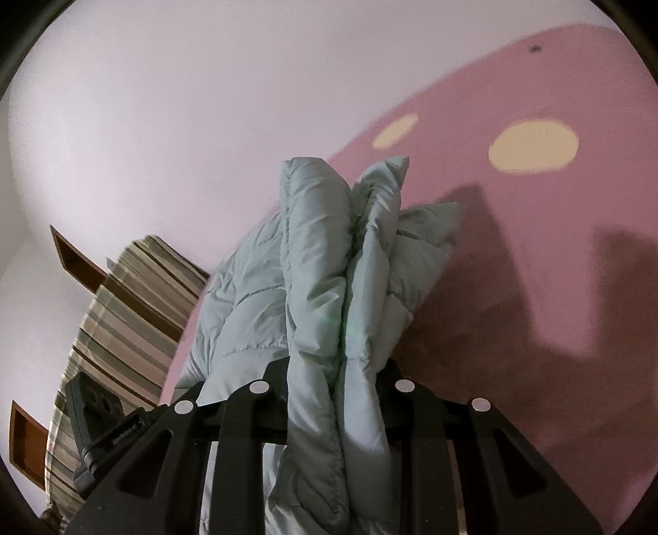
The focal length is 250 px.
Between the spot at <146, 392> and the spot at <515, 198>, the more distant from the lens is the spot at <146, 392>.
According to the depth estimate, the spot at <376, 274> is 9.6 centimetres from the camera.
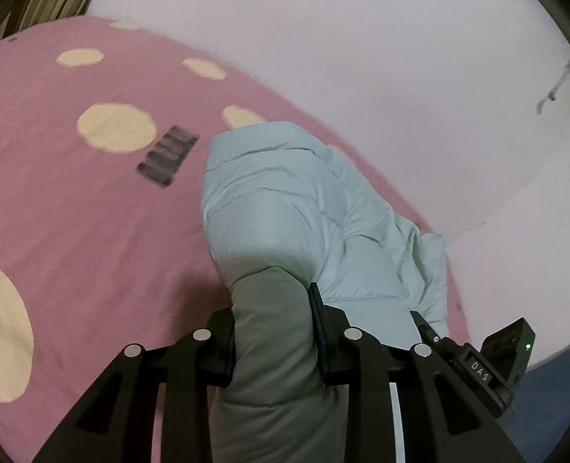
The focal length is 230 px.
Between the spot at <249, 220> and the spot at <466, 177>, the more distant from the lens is the spot at <466, 177>.
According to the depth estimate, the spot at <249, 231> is 10.9 centimetres from the camera.
